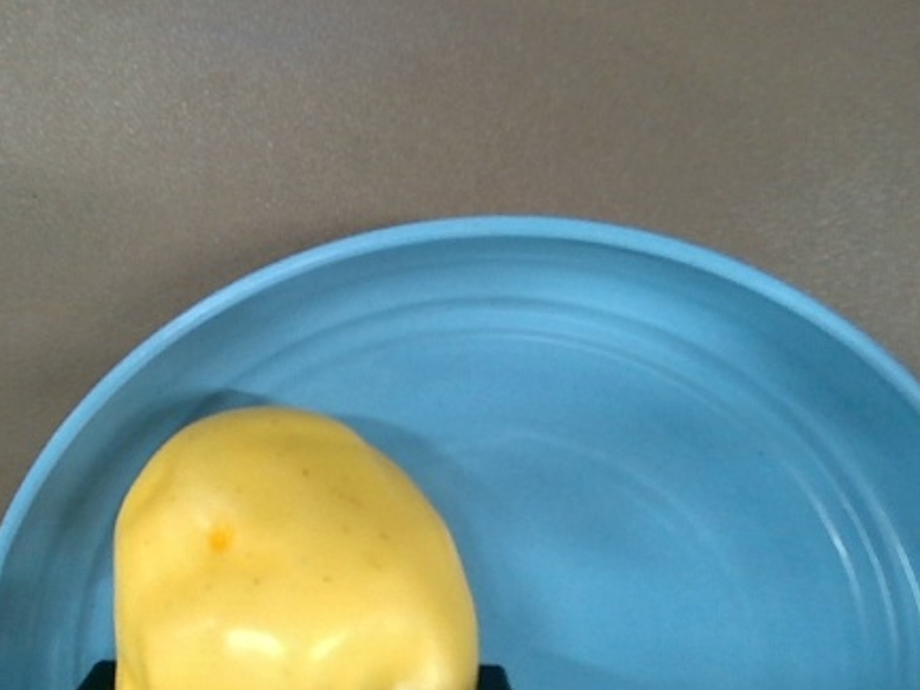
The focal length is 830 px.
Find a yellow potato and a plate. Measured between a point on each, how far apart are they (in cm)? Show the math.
Yellow potato: at (299, 622), depth: about 12.2 cm
Plate: at (748, 561), depth: about 16.3 cm
Gap in the image plane: about 8.6 cm
Depth gap = 16.3 - 12.2 = 4.1 cm
Distance = sqrt(gap in the image plane^2 + depth gap^2) = sqrt(8.6^2 + 4.1^2) = 9.5 cm
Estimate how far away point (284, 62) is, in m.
0.155
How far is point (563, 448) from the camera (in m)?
0.161
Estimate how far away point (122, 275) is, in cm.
16.4
